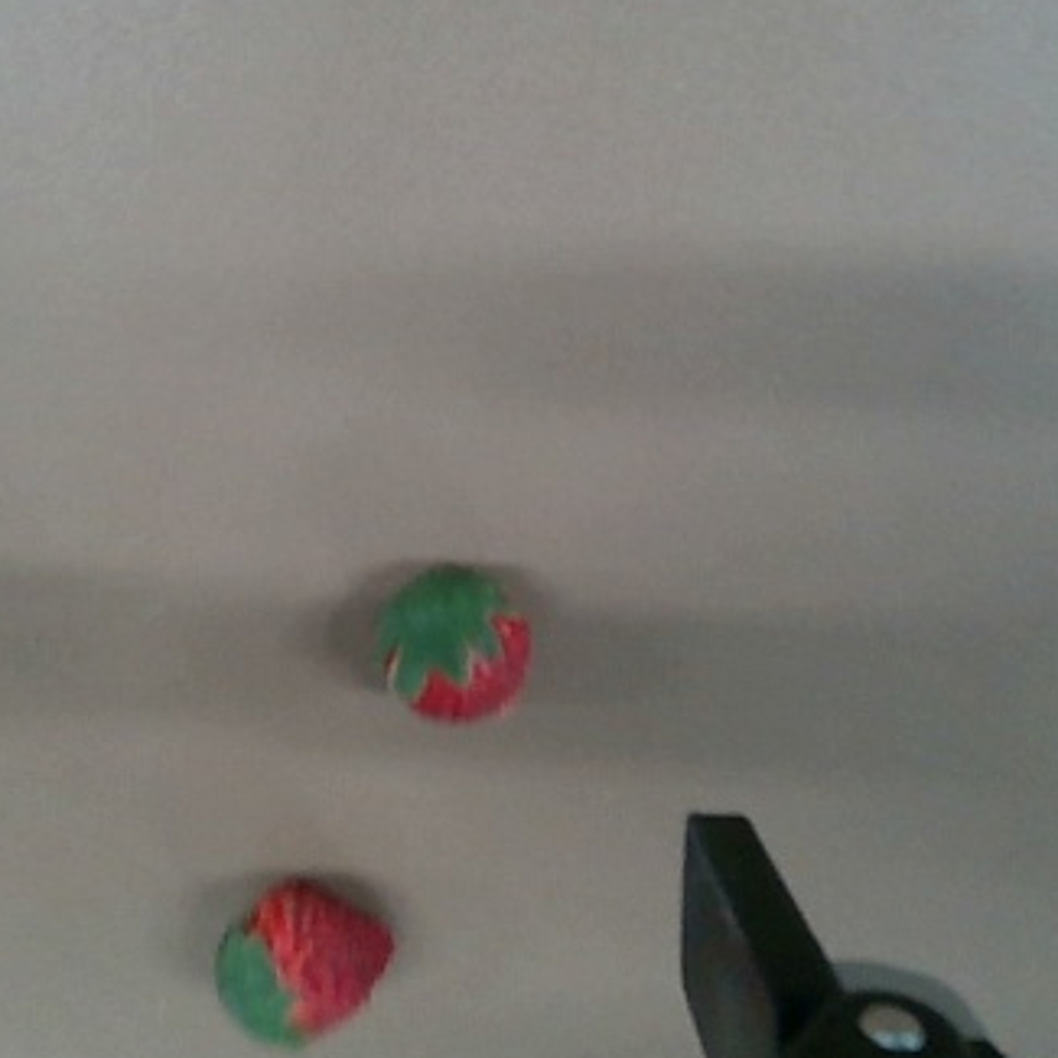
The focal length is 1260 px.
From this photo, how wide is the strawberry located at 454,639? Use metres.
approx. 0.029 m
